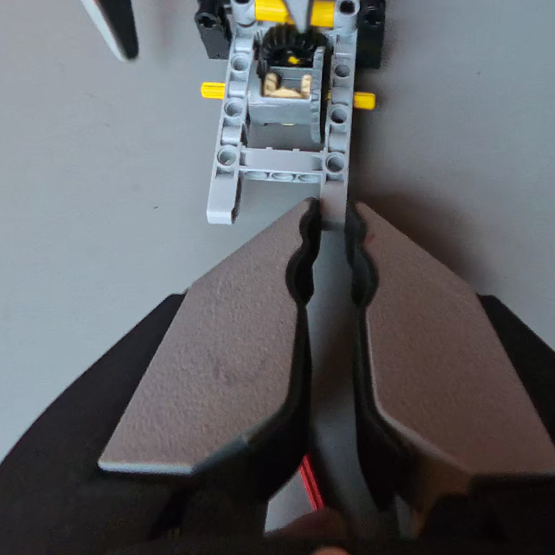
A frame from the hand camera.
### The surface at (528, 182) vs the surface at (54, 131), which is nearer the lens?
Out of the surface at (528, 182) and the surface at (54, 131), closest to the camera is the surface at (528, 182).

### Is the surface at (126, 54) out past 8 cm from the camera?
yes

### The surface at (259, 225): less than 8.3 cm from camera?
no

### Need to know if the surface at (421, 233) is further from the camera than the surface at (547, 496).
yes

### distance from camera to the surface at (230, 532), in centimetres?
The surface at (230, 532) has a depth from the camera of 6.0 cm.

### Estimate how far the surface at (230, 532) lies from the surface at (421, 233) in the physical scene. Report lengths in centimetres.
From the surface at (421, 233) to the surface at (230, 532) it is 11.0 cm.

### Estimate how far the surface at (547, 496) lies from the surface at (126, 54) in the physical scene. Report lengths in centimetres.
Going straight from the surface at (126, 54) to the surface at (547, 496) covers 15.3 cm.

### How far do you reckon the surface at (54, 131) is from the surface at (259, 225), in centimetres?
In the real scene, the surface at (54, 131) and the surface at (259, 225) are separated by 8.4 cm, point to point.

